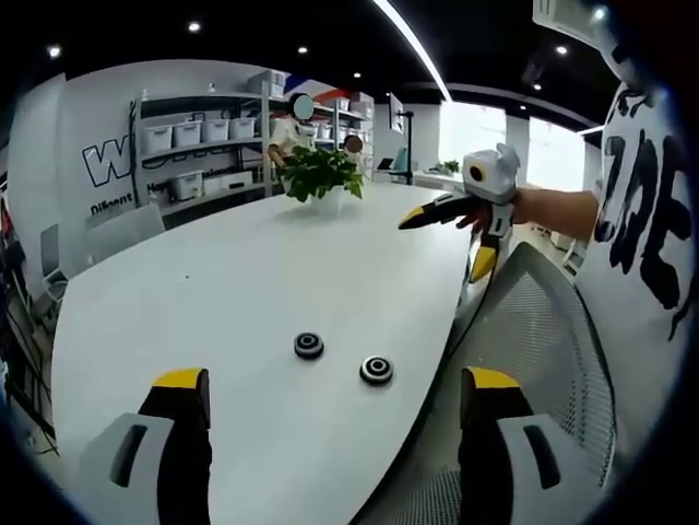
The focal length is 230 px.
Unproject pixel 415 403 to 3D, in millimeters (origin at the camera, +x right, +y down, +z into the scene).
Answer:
(88, 171, 244)

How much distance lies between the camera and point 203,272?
524 mm

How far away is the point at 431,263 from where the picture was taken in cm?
58.3

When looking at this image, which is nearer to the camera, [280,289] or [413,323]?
[413,323]

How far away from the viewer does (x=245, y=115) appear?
95.43 inches

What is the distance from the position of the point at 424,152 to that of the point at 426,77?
1905 mm

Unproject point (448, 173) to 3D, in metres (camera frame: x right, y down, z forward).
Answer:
(1.911, -1.712, 3.736)

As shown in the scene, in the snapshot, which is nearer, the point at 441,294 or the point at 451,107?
the point at 441,294

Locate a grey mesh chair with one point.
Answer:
(524, 327)

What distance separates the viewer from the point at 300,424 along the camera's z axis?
0.714 ft

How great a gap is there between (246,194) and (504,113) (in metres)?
5.649

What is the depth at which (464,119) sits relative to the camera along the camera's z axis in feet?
13.411

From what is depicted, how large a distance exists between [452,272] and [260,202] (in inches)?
43.76

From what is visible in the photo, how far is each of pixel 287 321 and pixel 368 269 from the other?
0.799 ft

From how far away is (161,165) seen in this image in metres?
1.779

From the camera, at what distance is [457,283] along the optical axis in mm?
491

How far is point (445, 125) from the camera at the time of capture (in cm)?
438.5

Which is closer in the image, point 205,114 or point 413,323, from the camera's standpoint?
point 413,323
